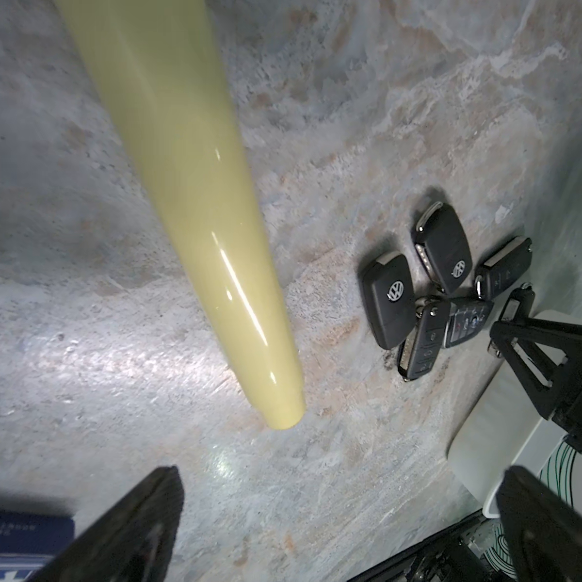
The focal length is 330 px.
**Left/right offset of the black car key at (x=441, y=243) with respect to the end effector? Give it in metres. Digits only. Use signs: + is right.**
0.068

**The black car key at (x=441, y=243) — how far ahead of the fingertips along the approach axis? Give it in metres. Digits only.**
0.140

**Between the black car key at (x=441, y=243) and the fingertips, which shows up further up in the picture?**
the black car key at (x=441, y=243)

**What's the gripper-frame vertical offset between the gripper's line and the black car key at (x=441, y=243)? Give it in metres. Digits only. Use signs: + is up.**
0.021

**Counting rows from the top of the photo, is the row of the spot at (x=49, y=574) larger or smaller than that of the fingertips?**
larger

